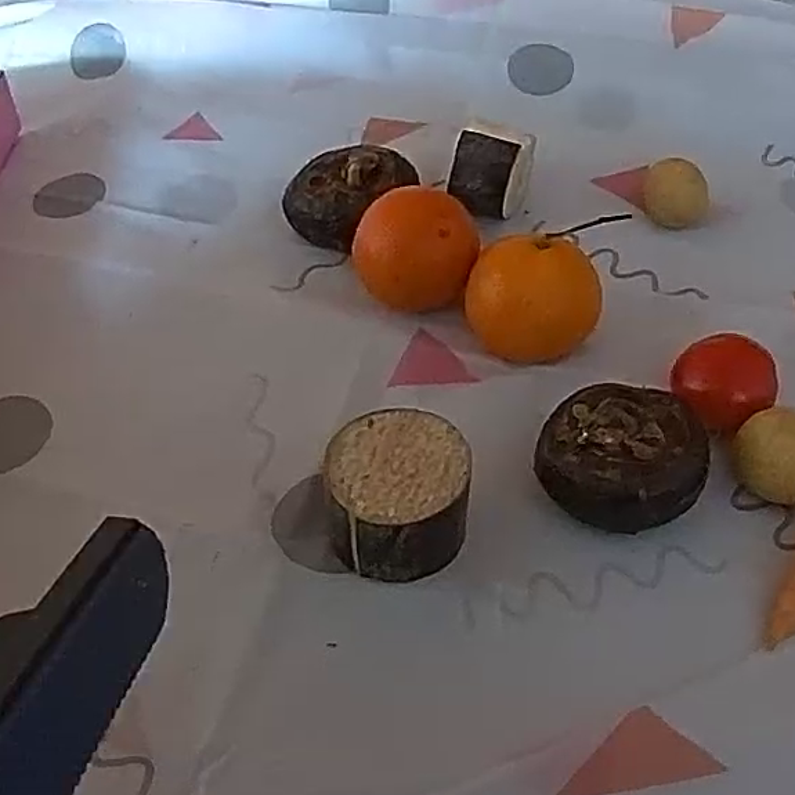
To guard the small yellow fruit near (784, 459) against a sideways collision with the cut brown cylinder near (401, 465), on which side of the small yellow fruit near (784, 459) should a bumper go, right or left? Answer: left
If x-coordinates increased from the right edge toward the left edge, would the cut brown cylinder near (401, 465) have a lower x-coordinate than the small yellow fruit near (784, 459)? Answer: no
